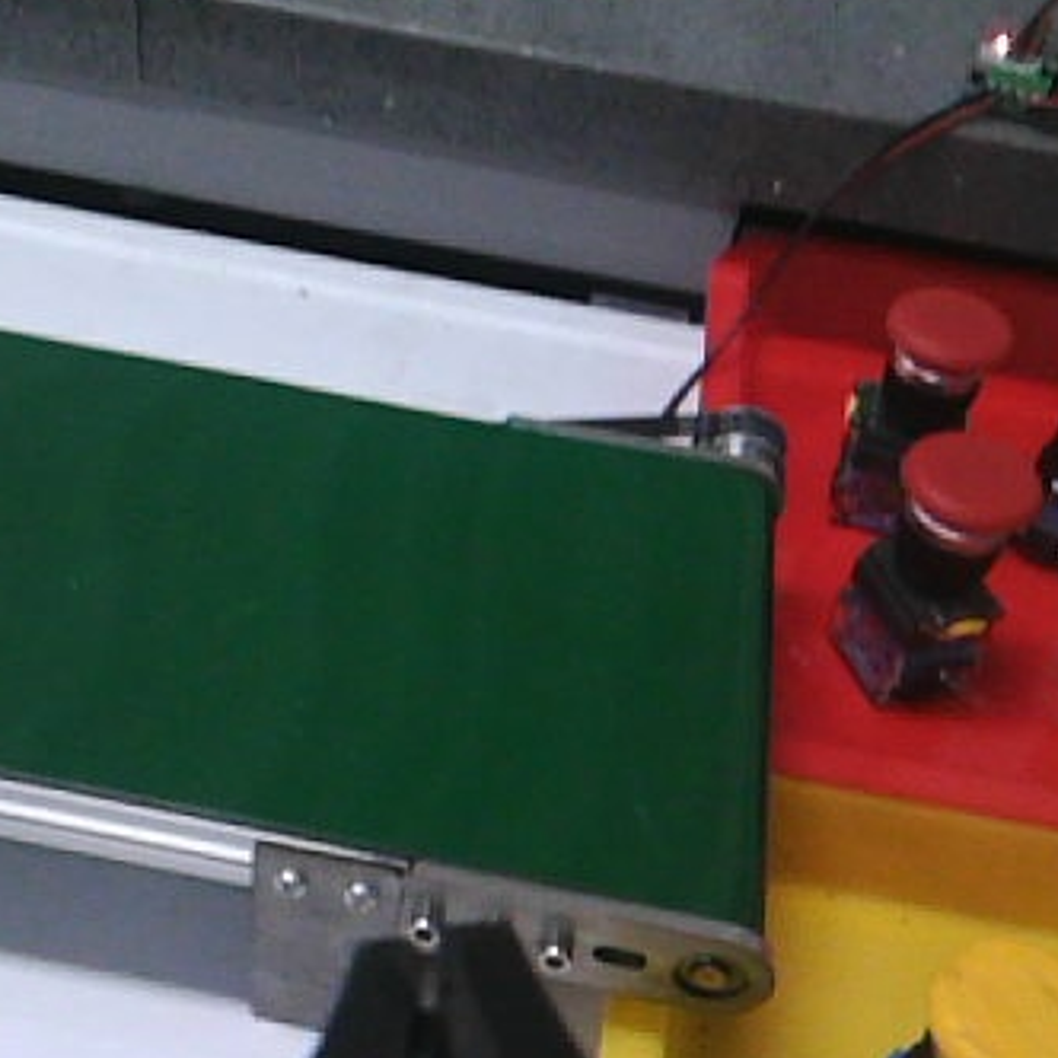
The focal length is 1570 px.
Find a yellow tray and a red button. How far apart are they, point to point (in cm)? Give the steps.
Yellow tray: at (887, 881), depth ≈ 42.1 cm
Red button: at (951, 333), depth ≈ 47.4 cm
Offset in the image plane ≈ 16.0 cm
Depth offset = 47.4 − 42.1 = 5.3 cm
Distance = √(offset in the image plane² + depth offset²) = √(16.0² + 5.3²) = 16.9 cm
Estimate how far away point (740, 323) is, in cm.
53.4
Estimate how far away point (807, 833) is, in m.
0.419
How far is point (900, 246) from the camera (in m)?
0.564
